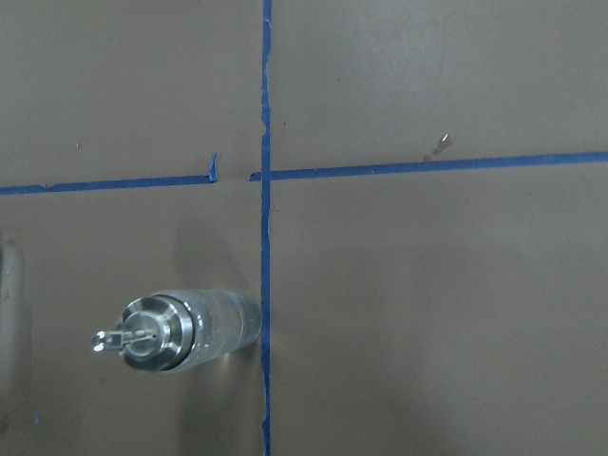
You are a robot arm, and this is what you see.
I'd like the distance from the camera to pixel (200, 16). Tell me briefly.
Maybe 509 mm.
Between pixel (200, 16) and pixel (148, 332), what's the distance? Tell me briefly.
Best guess: 383 mm.
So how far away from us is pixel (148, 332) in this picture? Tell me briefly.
Estimated at 288 mm.
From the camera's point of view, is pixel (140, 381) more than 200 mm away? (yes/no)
yes
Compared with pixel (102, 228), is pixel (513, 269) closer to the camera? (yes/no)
yes
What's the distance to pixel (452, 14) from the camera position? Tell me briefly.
Roughly 458 mm from the viewpoint.
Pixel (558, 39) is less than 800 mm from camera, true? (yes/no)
yes
